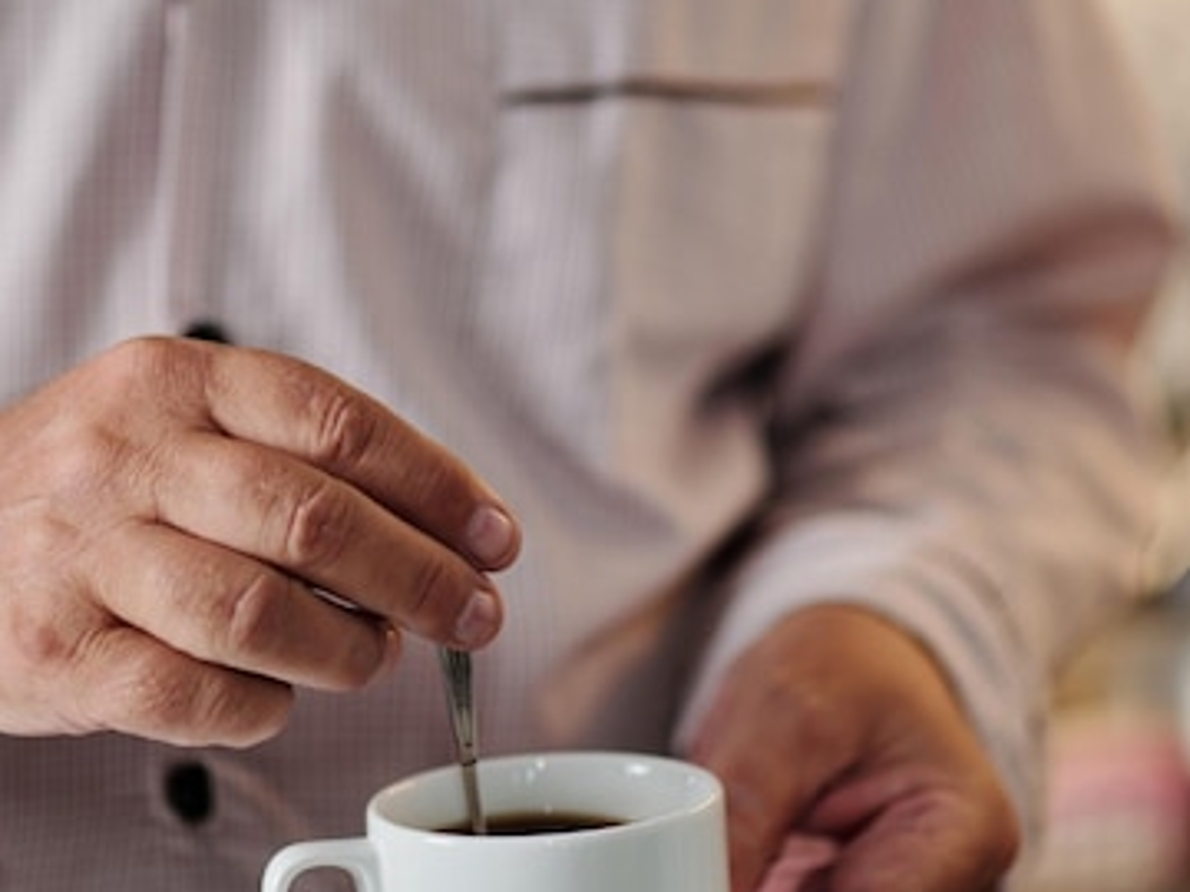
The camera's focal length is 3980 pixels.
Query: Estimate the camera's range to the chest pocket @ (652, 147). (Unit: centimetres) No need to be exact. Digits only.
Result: 115
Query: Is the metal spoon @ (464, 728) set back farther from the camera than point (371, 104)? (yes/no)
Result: No
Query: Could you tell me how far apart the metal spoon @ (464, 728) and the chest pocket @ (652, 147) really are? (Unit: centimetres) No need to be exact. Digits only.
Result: 26
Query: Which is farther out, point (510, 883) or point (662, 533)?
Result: point (662, 533)
